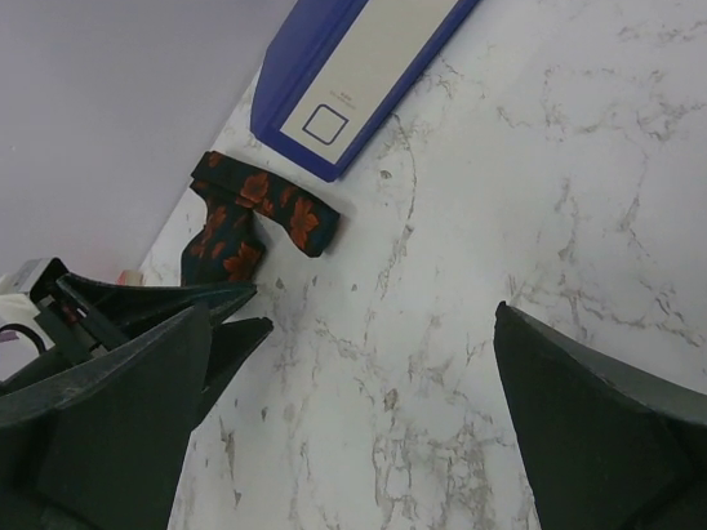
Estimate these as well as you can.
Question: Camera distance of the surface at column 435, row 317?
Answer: 27.2 centimetres

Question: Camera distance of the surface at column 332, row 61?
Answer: 32.2 centimetres

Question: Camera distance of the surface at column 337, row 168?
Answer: 36.9 centimetres

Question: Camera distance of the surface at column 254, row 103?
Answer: 38.3 centimetres

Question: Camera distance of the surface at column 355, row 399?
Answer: 30.0 centimetres

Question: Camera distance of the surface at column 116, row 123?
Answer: 59.9 centimetres

